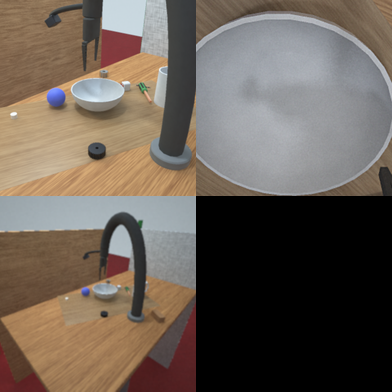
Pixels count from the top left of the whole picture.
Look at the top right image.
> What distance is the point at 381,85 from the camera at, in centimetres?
21.3 cm
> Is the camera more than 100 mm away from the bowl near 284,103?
yep
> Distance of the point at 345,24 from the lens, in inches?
9.2 in
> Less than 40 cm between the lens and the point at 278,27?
yep
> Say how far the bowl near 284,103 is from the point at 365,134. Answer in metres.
0.077 m
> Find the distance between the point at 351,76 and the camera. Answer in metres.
0.243 m
